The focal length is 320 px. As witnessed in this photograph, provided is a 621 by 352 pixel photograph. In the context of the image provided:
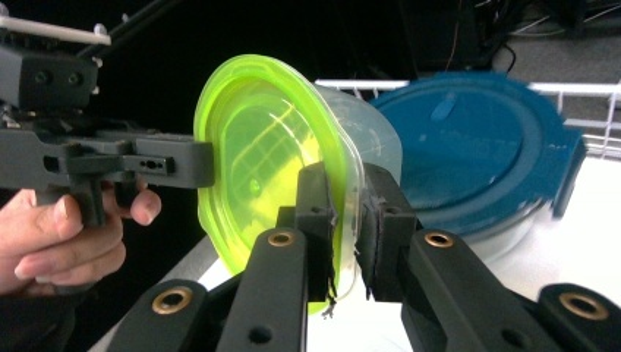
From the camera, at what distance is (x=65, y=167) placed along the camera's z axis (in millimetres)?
142

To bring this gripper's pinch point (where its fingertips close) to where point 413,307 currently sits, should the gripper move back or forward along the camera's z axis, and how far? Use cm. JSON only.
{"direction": "back", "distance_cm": 4.0}

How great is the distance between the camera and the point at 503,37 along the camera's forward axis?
1648 mm

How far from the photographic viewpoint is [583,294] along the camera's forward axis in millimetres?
56

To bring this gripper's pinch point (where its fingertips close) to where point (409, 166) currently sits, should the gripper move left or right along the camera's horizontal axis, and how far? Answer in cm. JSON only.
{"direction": "right", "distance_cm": 5.5}

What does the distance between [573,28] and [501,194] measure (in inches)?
72.74

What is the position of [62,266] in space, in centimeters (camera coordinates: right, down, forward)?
(-14.5, 5.2, 18.5)

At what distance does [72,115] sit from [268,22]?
127.0 cm

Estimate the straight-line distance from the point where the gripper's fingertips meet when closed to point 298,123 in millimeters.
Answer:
32

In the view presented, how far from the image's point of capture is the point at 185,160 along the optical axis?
0.498 feet

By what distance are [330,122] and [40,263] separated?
0.615 feet

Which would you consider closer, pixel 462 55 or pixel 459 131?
pixel 459 131

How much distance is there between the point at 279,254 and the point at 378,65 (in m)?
1.828

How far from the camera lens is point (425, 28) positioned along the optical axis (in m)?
1.588

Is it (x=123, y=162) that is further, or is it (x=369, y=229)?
(x=123, y=162)

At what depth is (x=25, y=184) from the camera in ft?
0.500

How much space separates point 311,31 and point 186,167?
1501 millimetres

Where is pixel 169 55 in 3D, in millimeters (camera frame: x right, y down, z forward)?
(-464, -404, 1048)

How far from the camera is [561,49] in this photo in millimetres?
1532

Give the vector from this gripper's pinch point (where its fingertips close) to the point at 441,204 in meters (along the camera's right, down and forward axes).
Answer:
(0.063, 0.007, 0.061)

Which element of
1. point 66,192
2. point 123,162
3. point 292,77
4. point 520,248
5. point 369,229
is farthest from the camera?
point 520,248

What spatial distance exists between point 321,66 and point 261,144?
154.2 cm

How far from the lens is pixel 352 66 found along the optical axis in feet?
5.348

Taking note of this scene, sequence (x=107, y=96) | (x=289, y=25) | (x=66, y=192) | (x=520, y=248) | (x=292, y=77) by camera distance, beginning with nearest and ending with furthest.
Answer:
(x=292, y=77) < (x=66, y=192) < (x=520, y=248) < (x=107, y=96) < (x=289, y=25)

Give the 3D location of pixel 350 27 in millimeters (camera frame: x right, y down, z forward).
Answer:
(205, -736, 1558)

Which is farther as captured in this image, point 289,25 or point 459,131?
point 289,25

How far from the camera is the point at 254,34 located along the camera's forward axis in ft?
4.177
